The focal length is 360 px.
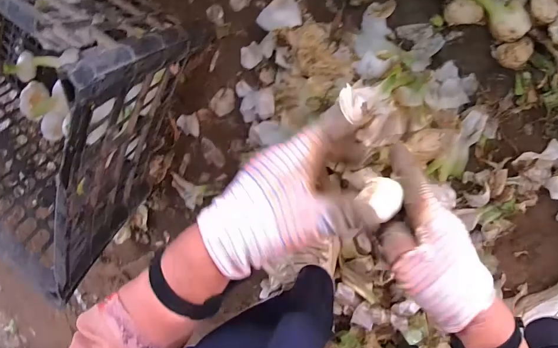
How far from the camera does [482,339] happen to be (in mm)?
248

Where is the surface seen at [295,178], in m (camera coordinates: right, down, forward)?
(0.012, 0.003, 0.265)

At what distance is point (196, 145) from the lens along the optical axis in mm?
549

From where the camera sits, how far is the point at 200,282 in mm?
276

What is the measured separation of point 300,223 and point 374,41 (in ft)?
0.841

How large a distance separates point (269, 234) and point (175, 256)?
0.088 metres

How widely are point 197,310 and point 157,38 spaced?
258 mm

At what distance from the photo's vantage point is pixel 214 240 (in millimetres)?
271

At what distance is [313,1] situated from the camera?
412mm

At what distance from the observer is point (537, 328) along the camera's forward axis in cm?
42.7

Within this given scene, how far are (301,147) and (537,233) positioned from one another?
427 millimetres

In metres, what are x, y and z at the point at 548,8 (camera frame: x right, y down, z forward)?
(0.282, -0.182, 0.280)

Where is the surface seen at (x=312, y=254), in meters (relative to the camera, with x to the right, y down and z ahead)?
(0.040, 0.105, 0.465)

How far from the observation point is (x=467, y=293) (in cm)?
24.3

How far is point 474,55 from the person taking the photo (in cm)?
38.4

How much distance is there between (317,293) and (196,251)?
0.150 metres

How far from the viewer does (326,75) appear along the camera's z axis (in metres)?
0.415
